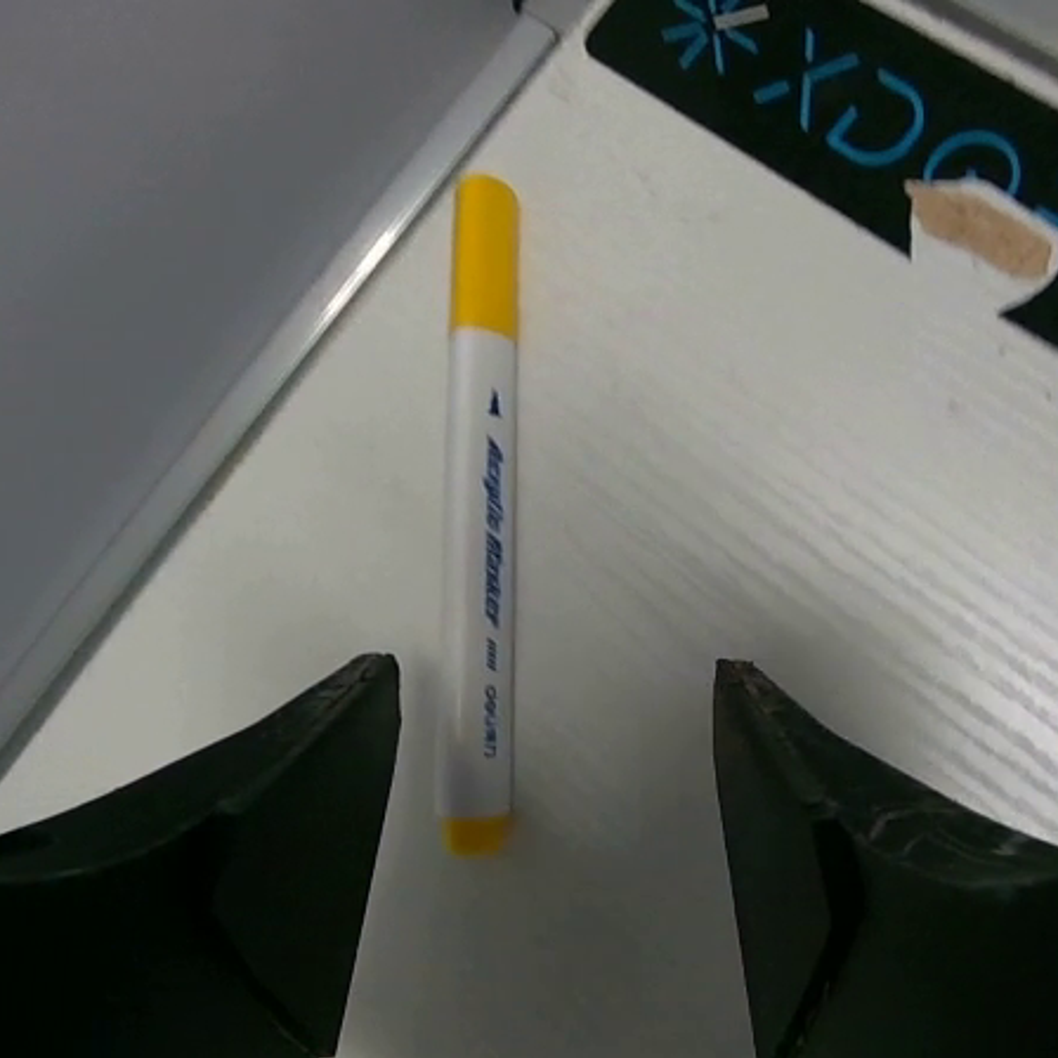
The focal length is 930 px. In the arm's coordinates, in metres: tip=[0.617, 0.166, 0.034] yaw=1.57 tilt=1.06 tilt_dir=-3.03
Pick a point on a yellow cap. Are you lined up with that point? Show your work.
Yellow cap: at (485, 270)
Where the gripper would land if lowered straight down: (573, 684)
Gap right in the image ≈ -0.015 m
Gap up in the image ≈ 0.077 m
Image right, in the arm's axes = (cos(yaw), sin(yaw)) = (cos(1.57), sin(1.57)) = (0.001, 1.000)
Image up, in the arm's axes = (-sin(yaw), cos(yaw)) = (-1.000, 0.001)
Move = gap right · image right + gap up · image up = -0.015 · (0.001, 1.000) + 0.077 · (-1.000, 0.001) = (-0.077, -0.015) m
New position = tip + move = (0.617, 0.166) + (-0.077, -0.015) = (0.540, 0.151) m
Distance to move = √((-0.077)² + (-0.015)²) = 0.078 m
Lined up (within 0.02 m)? 0.078 ≥ 0.02, so no
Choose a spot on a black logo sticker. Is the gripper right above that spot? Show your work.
Black logo sticker: at (924, 147)
Where the gripper would land if lowered straight down: (573, 684)
Gap right in the image ≈ 0.064 m
Gap up in the image ≈ 0.093 m
Image right, in the arm's axes = (cos(yaw), sin(yaw)) = (cos(1.57), sin(1.57)) = (0.001, 1.000)
Image up, in the arm's axes = (-sin(yaw), cos(yaw)) = (-1.000, 0.001)
Move = gap right · image right + gap up · image up = 0.064 · (0.001, 1.000) + 0.093 · (-1.000, 0.001) = (-0.093, 0.064) m
New position = tip + move = (0.617, 0.166) + (-0.093, 0.064) = (0.524, 0.230) m
Distance to move = √((-0.093)² + 0.064²) = 0.113 m
Lined up (within 0.02 m)? 0.113 ≥ 0.02, so no
